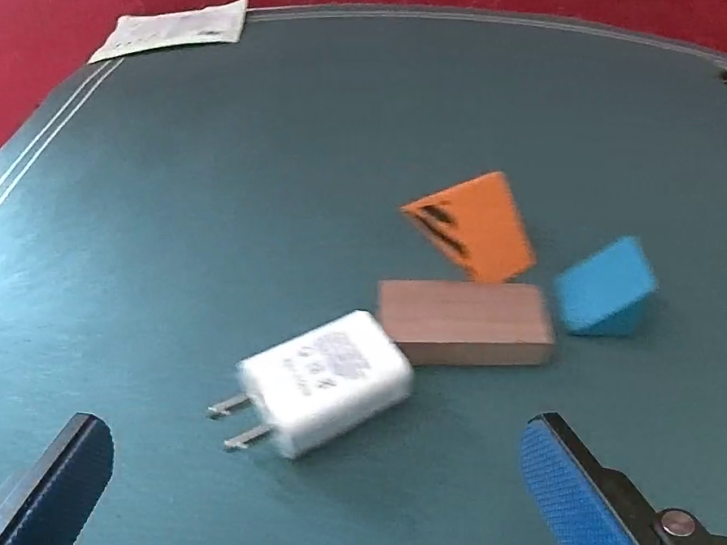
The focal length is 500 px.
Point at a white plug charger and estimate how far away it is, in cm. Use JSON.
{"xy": [310, 388], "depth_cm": 14.0}
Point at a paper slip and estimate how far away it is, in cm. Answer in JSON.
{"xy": [219, 20], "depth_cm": 43.4}
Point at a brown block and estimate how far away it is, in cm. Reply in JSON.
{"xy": [441, 322], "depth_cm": 16.4}
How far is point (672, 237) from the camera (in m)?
0.21
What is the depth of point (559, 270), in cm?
19.5
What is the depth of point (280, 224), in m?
0.23
